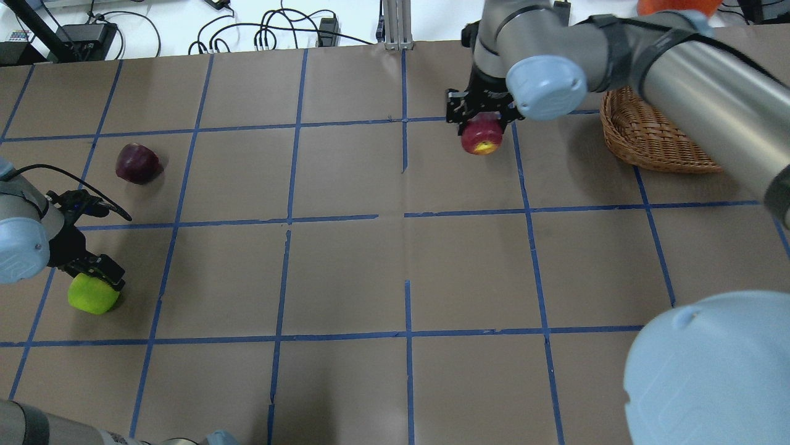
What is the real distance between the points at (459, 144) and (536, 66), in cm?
49.5
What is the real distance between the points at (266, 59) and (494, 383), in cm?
91.4
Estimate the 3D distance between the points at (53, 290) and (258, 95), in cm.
59.2
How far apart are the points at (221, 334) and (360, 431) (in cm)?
31.1
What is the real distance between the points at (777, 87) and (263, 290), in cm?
78.4
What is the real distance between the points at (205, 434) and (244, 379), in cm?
10.3
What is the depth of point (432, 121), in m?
0.98
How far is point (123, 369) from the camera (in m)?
0.79
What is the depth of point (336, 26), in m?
1.21
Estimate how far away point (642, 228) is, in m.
0.84
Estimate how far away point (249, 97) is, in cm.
103.8
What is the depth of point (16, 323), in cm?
83.3
